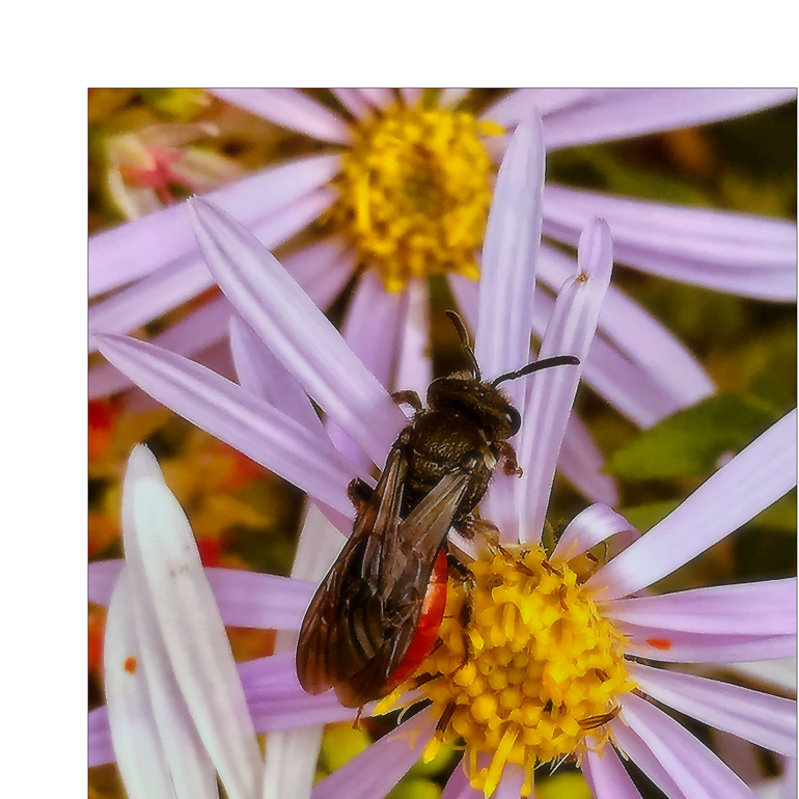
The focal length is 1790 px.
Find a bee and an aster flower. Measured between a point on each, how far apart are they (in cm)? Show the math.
Bee: at (410, 536), depth ~ 5.3 cm
Aster flower: at (543, 610), depth ~ 5.5 cm
Offset in the image plane ~ 0.5 cm
Depth offset = 5.5 - 5.3 = 0.2 cm
Straight-line distance = sqrt(offset in the image plane**2 + depth offset**2) = sqrt(0.5**2 + 0.2**2) = 0.5 cm
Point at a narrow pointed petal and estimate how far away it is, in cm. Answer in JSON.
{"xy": [512, 284], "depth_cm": 5.6}
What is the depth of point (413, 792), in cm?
5.8
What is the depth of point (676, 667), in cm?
5.7
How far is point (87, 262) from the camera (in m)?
0.06
